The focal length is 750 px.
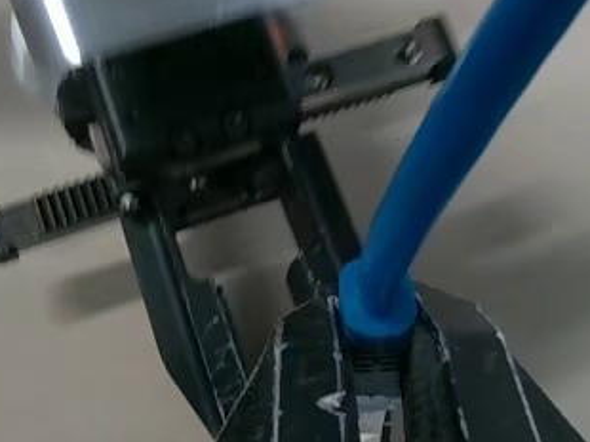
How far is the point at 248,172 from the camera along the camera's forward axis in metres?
0.154

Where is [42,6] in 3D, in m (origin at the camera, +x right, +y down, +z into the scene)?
(-0.037, -0.032, 0.111)

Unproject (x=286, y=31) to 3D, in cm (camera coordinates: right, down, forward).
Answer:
(-0.2, -3.5, 14.0)

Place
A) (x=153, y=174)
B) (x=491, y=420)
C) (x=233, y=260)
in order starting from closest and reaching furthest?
(x=491, y=420)
(x=153, y=174)
(x=233, y=260)

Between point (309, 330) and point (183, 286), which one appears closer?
point (309, 330)

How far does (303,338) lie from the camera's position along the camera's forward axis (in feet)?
0.261

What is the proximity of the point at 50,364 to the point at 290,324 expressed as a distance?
0.106 m

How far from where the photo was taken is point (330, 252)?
0.149 m

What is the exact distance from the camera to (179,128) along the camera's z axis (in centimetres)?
13.0

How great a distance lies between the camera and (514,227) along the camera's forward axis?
0.188m

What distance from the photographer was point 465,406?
6.9 centimetres

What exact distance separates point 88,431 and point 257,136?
74mm

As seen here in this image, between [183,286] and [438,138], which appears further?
[183,286]

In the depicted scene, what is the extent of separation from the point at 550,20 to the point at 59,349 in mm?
142

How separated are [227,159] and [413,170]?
0.076 meters

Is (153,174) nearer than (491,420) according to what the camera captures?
No

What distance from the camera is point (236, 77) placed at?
132mm

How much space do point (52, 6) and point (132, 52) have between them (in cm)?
1.6

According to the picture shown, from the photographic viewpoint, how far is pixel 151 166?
134 millimetres

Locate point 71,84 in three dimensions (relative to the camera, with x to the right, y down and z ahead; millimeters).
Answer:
(-38, -23, 127)

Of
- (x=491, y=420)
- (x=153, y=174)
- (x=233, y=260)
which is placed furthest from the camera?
(x=233, y=260)

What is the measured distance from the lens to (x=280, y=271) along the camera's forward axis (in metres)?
0.182

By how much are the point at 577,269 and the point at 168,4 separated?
11.8 centimetres
